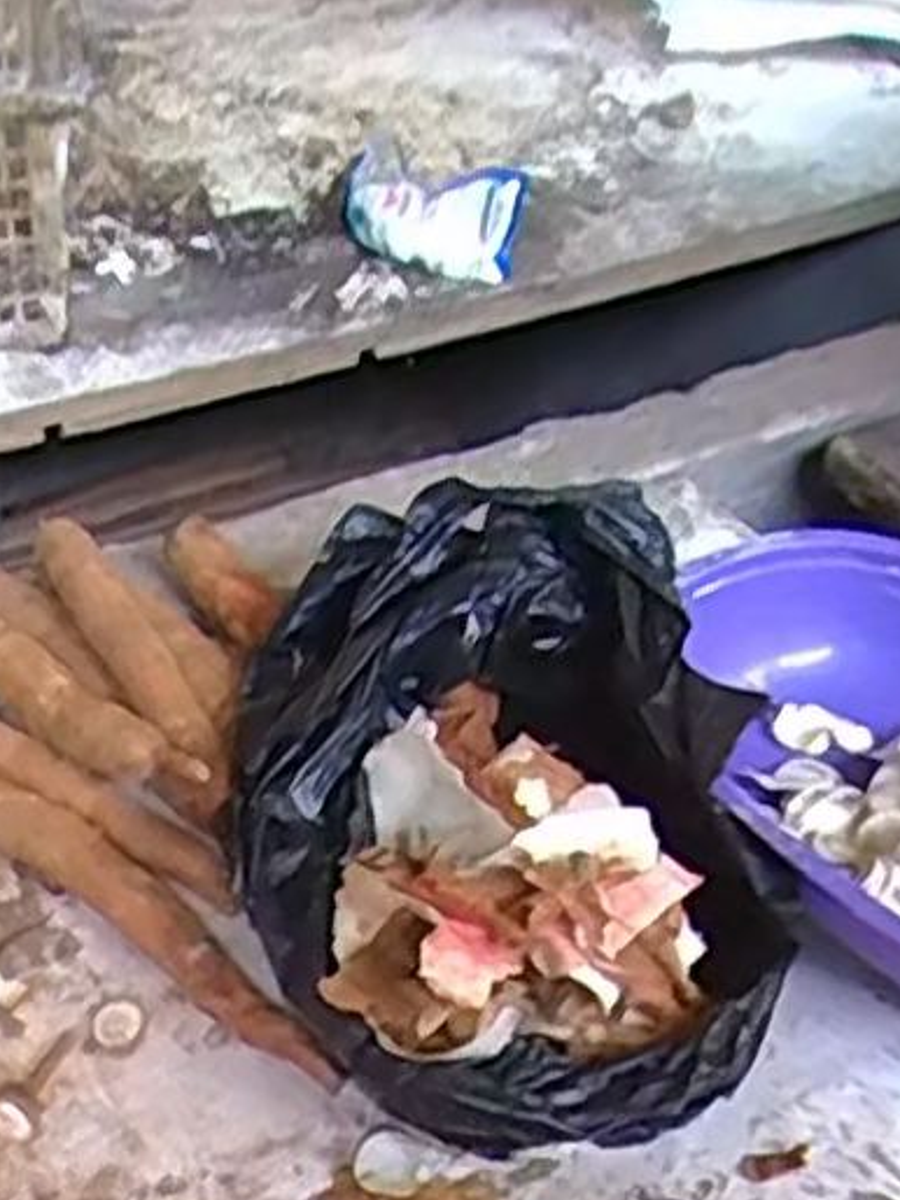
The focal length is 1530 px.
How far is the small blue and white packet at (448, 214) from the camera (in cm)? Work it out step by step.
Edge pixels: (342, 206), (516, 229)
Physical span ≈ 11.6 cm
Span in the image = √((516 - 342)² + (229 - 206)²) = 176 px
Depth = focal length · physical span / span in the image = 1530 · 11.6 / 176 = 100.8 cm
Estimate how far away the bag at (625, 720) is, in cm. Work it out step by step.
Edge pixels: (502, 485), (502, 1159)
Physical span ≈ 27.4 cm
Span in the image = 1159 - 485 = 674 px
Depth = focal length · physical span / span in the image = 1530 · 27.4 / 674 = 62.2 cm
